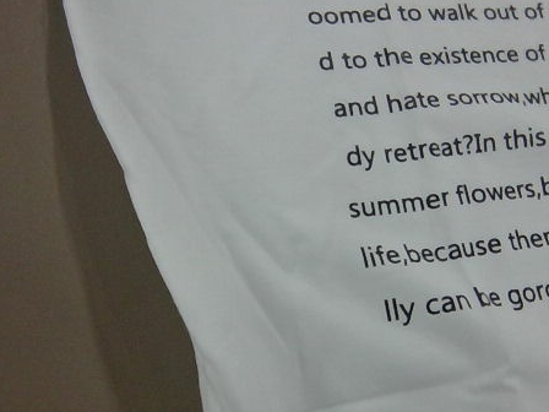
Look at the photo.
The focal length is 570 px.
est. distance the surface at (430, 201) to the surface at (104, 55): 14.8 centimetres.
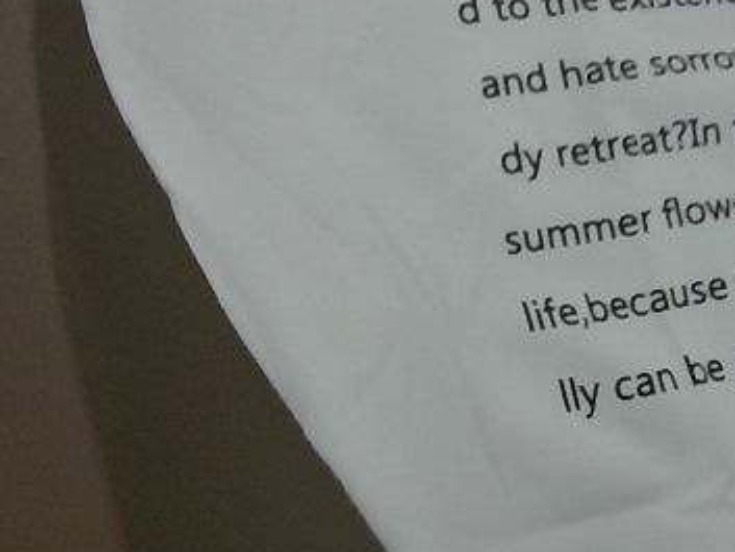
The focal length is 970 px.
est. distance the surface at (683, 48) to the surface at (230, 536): 17.5 centimetres.
